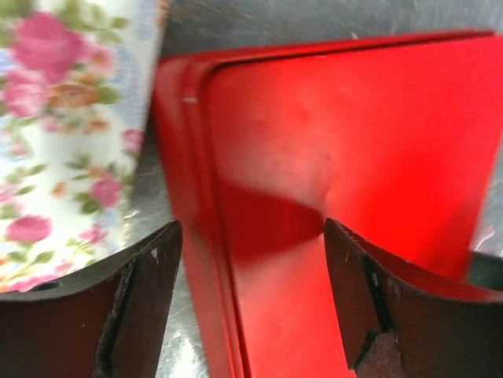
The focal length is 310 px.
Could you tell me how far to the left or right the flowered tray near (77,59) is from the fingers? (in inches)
Left: 2.9 in.
